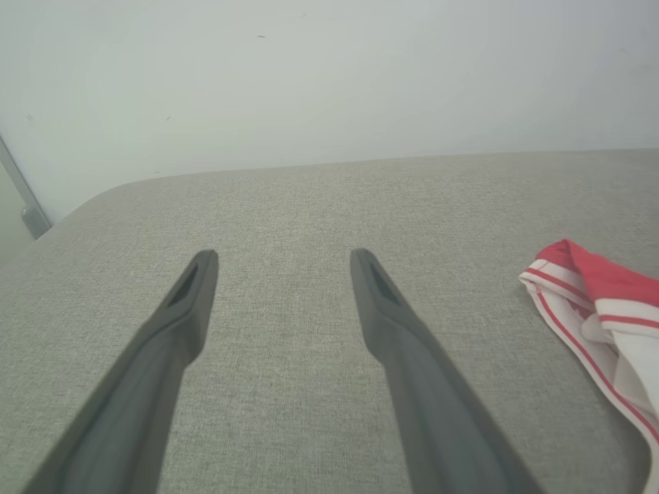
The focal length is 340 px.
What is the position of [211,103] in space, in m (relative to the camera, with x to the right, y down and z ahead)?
(-0.228, -0.279, 0.621)

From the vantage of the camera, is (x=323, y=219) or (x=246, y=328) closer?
(x=246, y=328)

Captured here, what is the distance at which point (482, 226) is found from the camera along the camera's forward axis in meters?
0.311

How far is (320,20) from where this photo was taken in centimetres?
54.2

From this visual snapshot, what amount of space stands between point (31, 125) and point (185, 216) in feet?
1.954

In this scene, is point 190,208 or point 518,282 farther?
point 190,208

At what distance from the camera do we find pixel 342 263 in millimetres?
282

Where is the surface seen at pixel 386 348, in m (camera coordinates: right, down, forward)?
(0.014, 0.024, 0.083)

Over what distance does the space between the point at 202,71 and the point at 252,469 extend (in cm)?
63.6

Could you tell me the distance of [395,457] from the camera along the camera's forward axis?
17.5cm

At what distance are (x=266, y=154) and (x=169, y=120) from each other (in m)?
0.205

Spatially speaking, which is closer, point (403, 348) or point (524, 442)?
point (403, 348)

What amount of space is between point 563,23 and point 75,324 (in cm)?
78.3

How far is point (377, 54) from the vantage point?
0.574 meters

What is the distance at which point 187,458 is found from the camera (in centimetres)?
17.4

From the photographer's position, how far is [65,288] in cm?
28.3

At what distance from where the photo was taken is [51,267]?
1.038 ft

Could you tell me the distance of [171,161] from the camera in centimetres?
69.3

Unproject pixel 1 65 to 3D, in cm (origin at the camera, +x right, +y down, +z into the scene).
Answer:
(-65.1, -36.2, 56.8)

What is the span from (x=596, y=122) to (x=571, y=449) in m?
0.685

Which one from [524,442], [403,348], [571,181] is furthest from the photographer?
[571,181]

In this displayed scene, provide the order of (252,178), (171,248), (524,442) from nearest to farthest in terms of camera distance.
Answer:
(524,442) → (171,248) → (252,178)

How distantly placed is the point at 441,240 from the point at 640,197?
0.212 meters
